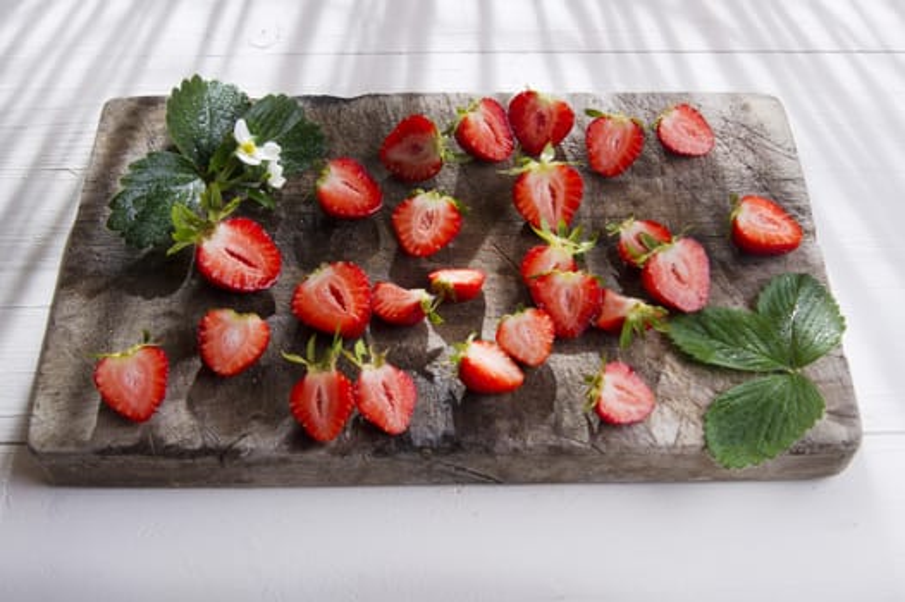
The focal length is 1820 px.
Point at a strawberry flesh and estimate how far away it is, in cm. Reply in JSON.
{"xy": [238, 257], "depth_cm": 78.3}
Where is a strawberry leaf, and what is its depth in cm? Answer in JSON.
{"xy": [730, 339], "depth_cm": 76.9}
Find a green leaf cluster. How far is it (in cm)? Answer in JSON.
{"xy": [209, 162], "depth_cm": 81.8}
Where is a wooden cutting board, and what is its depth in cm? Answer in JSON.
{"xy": [443, 410], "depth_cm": 74.8}
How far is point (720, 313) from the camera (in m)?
0.78
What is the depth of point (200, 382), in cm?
75.3
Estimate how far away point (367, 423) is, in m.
0.75
